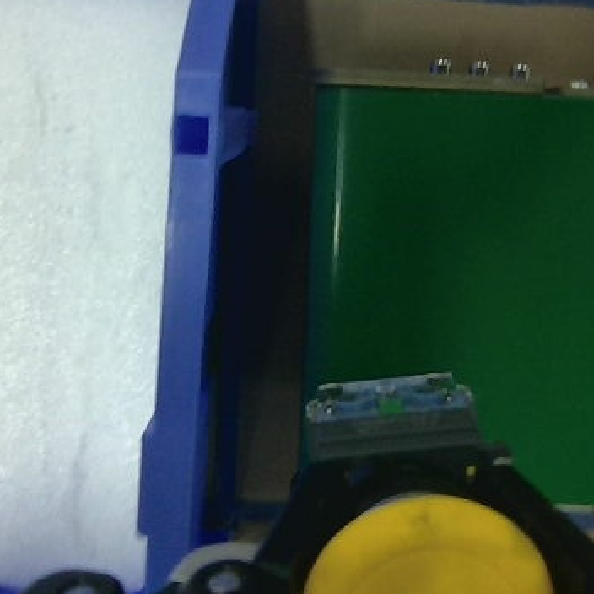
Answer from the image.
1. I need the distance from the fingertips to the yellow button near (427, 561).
4.3 centimetres
